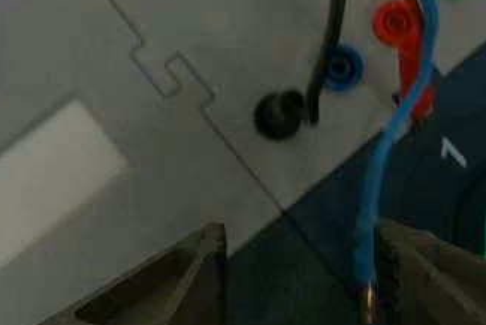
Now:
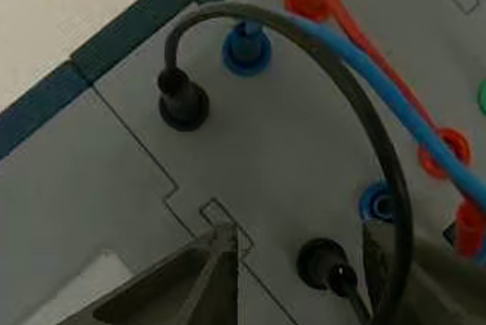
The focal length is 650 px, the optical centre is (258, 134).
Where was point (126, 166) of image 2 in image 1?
[96, 21]
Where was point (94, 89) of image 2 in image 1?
out of view
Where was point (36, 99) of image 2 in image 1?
out of view
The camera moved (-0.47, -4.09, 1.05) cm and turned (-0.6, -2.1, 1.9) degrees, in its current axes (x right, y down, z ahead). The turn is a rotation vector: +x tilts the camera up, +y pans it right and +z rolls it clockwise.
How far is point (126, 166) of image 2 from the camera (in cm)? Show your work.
Match in image 1: (96, 21)
Lens distortion: small
Without the rotation = (96, 21) rotated by (0.6, 2.1, -1.9) degrees = (117, 20)
Parallax in y = 20 - 166 = -146 px
Pixels from centre = 20 - 134 = -114 px
Depth = (focal length · move down - pixels from centre · move ahead) / parallax = (650 · (-4.09) - (-114) · 1.05) / (-146) = (-2658.5 - (-119.7)) / (-146) = -2538.8 / (-146) = 17.4 cm
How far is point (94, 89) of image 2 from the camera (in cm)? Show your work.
Match in image 1: out of view, so can't triangulate
Estimated depth ≈ 17.5 cm
